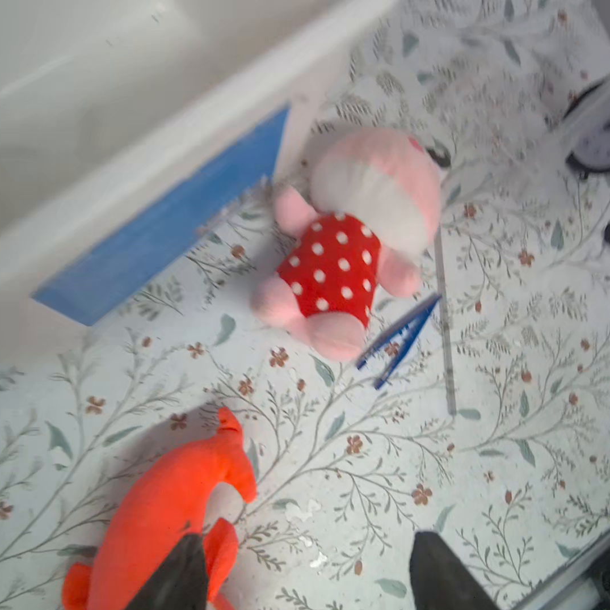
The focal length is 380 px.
From the camera's view, relative to the pink plush doll at [366, 228], the white bin at [3, 123] is on the left.
The white bin at [3, 123], compared to the orange plush fish at [162, 509], appears on the left side in the image.
The answer for where the white bin at [3, 123] is vertically in the image relative to the pink plush doll at [366, 228] is up.
